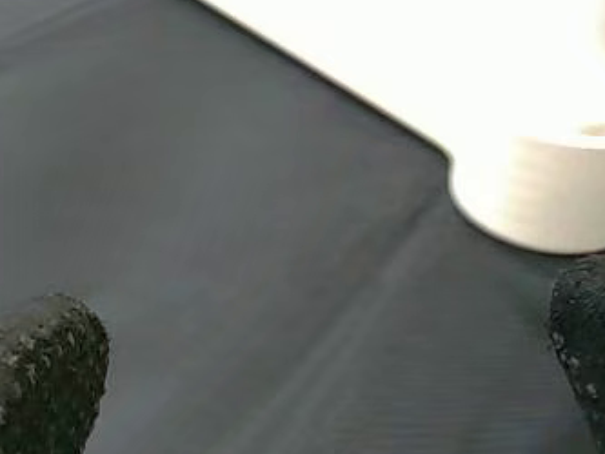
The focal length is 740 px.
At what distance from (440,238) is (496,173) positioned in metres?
0.028

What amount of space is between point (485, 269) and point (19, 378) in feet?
0.544

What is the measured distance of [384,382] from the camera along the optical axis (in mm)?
187

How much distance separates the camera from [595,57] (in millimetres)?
185

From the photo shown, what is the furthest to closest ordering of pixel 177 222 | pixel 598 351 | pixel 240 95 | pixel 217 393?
pixel 240 95 → pixel 177 222 → pixel 217 393 → pixel 598 351

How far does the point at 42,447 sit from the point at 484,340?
14.3 centimetres

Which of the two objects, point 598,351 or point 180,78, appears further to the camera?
point 180,78

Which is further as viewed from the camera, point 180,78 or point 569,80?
point 180,78

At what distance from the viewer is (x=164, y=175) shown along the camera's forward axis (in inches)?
9.81

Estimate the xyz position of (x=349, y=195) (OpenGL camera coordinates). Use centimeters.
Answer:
(1.5, 1.0, -23.9)

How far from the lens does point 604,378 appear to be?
0.288 ft

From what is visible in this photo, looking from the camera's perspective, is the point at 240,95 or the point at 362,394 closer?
the point at 362,394

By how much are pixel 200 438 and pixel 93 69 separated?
180 mm

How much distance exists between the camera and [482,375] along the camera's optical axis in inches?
7.46

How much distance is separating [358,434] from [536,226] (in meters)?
0.082

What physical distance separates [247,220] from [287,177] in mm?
25

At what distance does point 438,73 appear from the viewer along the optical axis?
22.9 centimetres

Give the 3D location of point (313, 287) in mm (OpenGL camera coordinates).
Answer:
(3, -17, -210)

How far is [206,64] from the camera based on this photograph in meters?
0.300

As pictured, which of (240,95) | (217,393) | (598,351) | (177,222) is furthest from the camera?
(240,95)

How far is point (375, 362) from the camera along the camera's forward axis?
19.2cm

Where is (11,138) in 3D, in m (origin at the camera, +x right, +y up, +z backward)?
(-0.104, 0.032, -0.265)

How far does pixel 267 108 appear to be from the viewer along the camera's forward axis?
10.88 inches
